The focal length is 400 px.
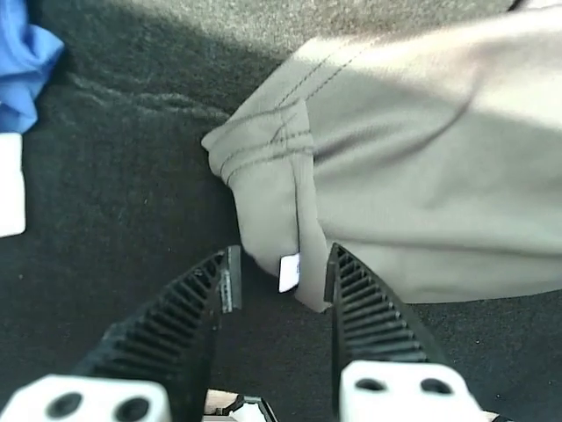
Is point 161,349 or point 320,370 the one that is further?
point 320,370

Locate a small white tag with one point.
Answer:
(289, 272)

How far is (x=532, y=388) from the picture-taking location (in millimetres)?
322

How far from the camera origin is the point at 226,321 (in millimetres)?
255

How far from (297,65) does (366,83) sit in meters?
0.032

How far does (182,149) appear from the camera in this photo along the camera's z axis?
19.8 cm

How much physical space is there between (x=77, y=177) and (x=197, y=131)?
0.212 ft

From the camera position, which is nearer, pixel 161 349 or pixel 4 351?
pixel 161 349

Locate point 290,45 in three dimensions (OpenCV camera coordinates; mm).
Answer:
(4, -75, 181)

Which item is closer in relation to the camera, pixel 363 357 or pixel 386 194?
pixel 363 357

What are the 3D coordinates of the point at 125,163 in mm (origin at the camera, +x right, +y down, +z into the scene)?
(-77, -23, 198)

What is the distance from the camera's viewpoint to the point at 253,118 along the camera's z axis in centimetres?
17.8

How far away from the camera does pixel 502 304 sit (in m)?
0.270

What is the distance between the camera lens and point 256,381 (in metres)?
0.287

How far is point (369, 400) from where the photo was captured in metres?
0.073

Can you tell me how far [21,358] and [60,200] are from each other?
4.87 inches

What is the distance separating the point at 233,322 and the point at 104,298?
0.258 ft

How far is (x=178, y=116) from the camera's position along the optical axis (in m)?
0.190
